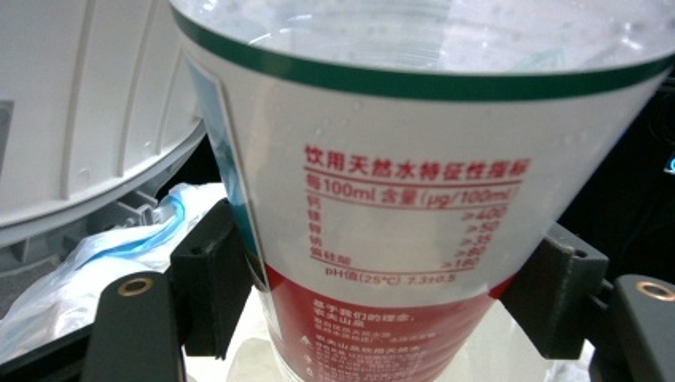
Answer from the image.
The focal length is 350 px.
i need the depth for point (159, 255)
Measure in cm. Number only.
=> 16.0
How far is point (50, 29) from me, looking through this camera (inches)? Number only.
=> 3.8
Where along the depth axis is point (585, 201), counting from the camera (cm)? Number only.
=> 111.6
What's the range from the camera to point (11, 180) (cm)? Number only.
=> 10.8
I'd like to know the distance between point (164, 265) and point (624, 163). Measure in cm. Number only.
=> 131.9
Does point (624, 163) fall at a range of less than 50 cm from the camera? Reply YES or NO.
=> NO
